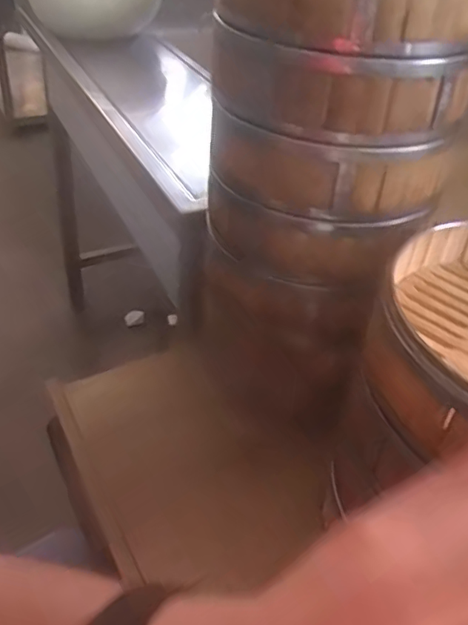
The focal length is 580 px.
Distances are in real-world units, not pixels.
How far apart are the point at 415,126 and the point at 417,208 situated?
0.244 ft

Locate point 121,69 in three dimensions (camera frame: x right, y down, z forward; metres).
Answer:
(-0.280, -0.609, 1.404)

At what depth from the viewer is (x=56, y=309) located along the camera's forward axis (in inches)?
85.88

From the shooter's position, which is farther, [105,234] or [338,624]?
[105,234]

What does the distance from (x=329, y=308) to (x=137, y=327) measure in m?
1.354

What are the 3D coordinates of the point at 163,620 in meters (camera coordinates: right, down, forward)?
(-0.029, 0.128, 0.256)

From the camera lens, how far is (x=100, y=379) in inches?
25.82

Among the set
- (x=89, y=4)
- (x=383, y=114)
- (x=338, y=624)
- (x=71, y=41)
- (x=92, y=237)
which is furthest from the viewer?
(x=92, y=237)

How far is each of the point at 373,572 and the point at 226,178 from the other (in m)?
0.360

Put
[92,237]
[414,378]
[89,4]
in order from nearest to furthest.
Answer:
1. [414,378]
2. [89,4]
3. [92,237]

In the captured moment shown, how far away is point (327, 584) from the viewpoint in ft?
0.708

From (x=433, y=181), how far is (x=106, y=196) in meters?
1.628

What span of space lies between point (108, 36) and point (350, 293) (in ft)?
3.441

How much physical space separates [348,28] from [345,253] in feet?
0.571

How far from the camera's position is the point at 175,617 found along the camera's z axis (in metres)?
0.256

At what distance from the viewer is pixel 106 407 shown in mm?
638

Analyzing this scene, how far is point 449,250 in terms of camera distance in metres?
0.456

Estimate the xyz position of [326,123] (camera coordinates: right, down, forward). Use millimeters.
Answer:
(66, -134, 398)

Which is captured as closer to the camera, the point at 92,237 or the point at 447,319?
the point at 447,319

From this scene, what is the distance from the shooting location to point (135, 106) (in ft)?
5.145

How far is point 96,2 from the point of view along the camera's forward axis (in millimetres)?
1133

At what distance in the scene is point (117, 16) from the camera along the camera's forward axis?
119.1cm

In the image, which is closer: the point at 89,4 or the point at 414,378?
the point at 414,378
